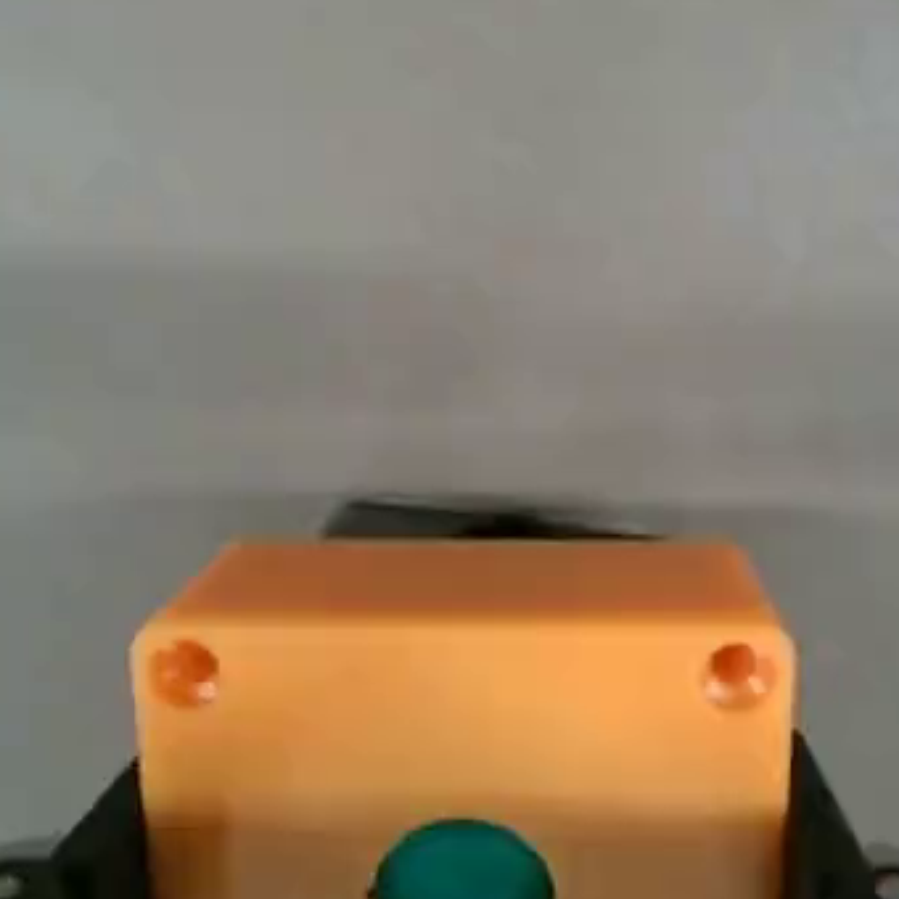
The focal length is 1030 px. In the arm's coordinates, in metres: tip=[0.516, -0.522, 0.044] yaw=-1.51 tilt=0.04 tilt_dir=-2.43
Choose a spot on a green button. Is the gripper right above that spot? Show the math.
Green button: at (458, 889)
Going straight down, the gripper lands at: (487, 754)
Error right in the picture ≈ -0.002 m
Error up in the picture ≈ 0.001 m
Picture right, in the arm's axes = (cos(yaw), sin(yaw)) = (cos(-1.51), sin(-1.51)) = (0.061, -0.998)
Picture up, in the arm's axes = (-sin(yaw), cos(yaw)) = (0.998, 0.061)
Move = error right × picture right + error up × picture up = -0.002 × (0.061, -0.998) + 0.001 × (0.998, 0.061) = (0.001, 0.002) m
Target = tip + move = (0.516, -0.522) + (0.001, 0.002) = (0.517, -0.520) m
Length of the move = √(0.001² + 0.002²) = 0.002 m
Lined up (within 0.02 m)? 0.002 < 0.02, so yes
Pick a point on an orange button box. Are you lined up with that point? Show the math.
Orange button box: at (464, 702)
Going straight down, the gripper lands at: (487, 754)
Error right in the picture ≈ -0.001 m
Error up in the picture ≈ 0.025 m
Picture right, in the arm's axes = (cos(yaw), sin(yaw)) = (cos(-1.51), sin(-1.51)) = (0.061, -0.998)
Picture up, in the arm's axes = (-sin(yaw), cos(yaw)) = (0.998, 0.061)
Move = error right × picture right + error up × picture up = -0.001 × (0.061, -0.998) + 0.025 × (0.998, 0.061) = (0.025, 0.003) m
Target = tip + move = (0.516, -0.522) + (0.025, 0.003) = (0.541, -0.519) m
Length of the move = √(0.025² + 0.003²) = 0.025 m
Lined up (within 0.02 m)? 0.025 ≥ 0.02, so no
